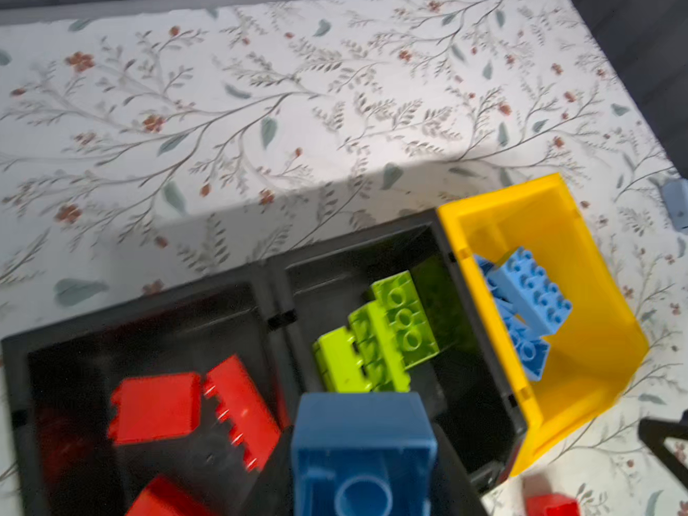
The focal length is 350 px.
depth from camera for the spot at pixel <553, 297>
Measure in centimeters.

Approximately 27.3 cm

how much behind the spot at pixel <8, 490> is the spot at pixel <196, 15>
Measure in centimeters.

Approximately 11.4 cm

does the spot at pixel <35, 181> sit further than 10 cm away from the lens

Yep

What distance is the spot at pixel <303, 188> from the camera at? Measure in centimeters.

Approximately 30.4 cm

Checking: how far is the spot at pixel <500, 365> from my camera right now? Measure in centimeters.

Approximately 21.3 cm

is the spot at pixel <401, 300> further away than 10 cm from cam

Yep

What is the true 3D distance from the spot at pixel <35, 181> to the spot at pixel <553, 297>? Measure in centimeters.

Approximately 39.6 cm

